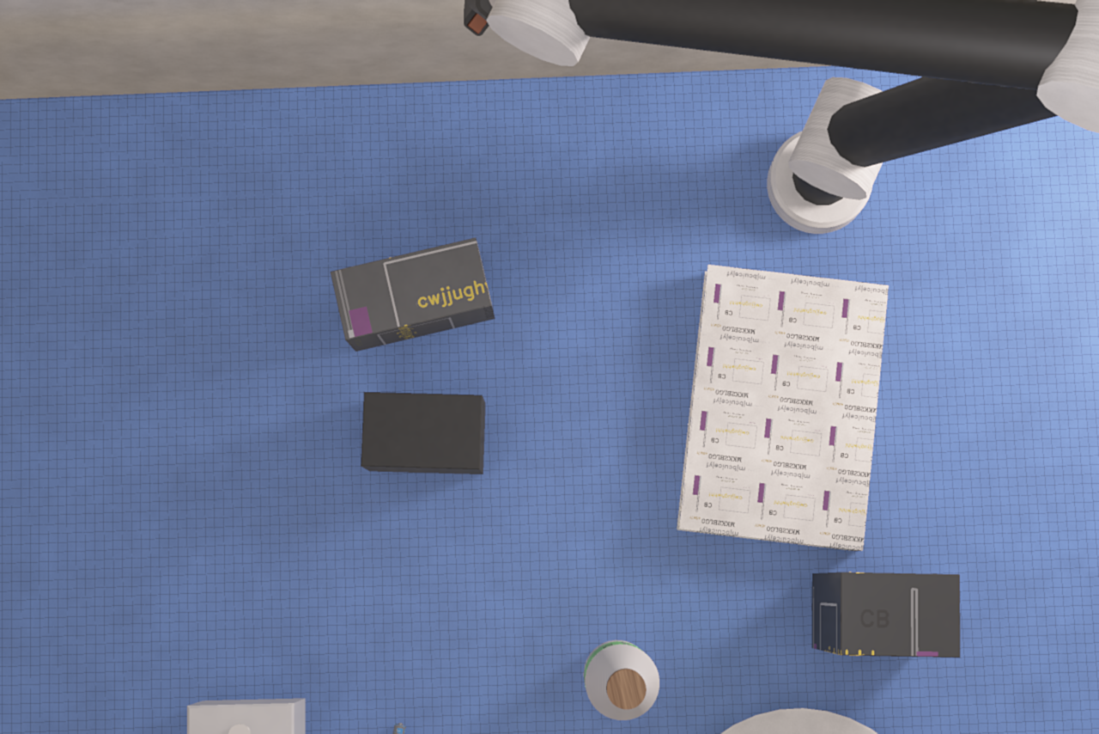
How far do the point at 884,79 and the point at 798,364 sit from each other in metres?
0.286

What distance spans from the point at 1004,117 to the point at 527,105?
0.567 m

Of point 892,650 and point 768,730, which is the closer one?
point 892,650

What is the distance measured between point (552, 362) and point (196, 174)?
371mm

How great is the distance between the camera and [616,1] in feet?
3.875

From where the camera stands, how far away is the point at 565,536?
1579mm

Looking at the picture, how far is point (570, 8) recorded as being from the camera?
1199 millimetres

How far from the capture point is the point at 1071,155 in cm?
161.8

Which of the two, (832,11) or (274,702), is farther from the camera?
(274,702)

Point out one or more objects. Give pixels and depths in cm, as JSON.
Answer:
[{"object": "box", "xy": [412, 295], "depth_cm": 152.8}]

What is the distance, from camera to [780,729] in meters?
1.541

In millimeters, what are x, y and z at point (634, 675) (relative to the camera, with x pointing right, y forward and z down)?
(65, 1336, 233)

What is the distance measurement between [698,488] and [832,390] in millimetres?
147

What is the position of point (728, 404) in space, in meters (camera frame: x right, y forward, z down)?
(0.158, 1.558, 0.033)

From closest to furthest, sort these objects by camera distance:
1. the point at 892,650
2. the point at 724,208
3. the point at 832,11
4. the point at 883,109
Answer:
the point at 832,11
the point at 883,109
the point at 892,650
the point at 724,208

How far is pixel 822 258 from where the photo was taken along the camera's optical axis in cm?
160.8

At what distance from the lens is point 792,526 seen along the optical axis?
60.79 inches

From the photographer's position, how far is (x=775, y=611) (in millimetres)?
1569
